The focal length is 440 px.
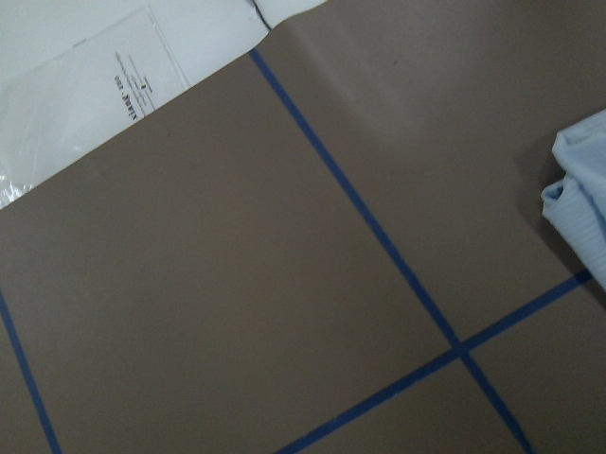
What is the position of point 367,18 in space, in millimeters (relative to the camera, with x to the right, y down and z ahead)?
(72, -235, 490)

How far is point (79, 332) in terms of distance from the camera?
1.549 feet

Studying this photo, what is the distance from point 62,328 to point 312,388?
280 mm

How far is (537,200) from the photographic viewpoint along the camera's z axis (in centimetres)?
41.4

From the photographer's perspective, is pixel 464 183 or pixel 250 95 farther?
pixel 250 95

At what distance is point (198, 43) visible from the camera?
0.648 m

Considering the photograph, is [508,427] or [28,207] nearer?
[508,427]

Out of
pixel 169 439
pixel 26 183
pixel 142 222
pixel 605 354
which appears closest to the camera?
pixel 605 354

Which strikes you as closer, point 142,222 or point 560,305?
point 560,305

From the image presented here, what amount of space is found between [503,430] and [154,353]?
13.20 inches

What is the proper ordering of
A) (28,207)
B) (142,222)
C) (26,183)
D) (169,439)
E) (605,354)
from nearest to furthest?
(605,354) < (169,439) < (142,222) < (28,207) < (26,183)

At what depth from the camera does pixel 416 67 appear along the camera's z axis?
1.530 ft

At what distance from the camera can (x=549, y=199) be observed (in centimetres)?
40.8

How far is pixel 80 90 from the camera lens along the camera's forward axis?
0.667 meters

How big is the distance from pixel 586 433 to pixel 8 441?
558 millimetres

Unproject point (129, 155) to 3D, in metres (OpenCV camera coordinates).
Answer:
(-0.201, -0.086, 0.508)

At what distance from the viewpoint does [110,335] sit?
464 millimetres

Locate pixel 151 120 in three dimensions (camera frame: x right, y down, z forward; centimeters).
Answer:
(-17.7, -12.7, 51.3)

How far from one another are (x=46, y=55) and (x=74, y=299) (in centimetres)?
44.2

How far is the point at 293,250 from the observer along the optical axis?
447 mm

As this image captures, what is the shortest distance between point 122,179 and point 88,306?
0.146 meters

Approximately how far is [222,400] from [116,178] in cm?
27.3

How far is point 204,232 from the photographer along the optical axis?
0.470 metres
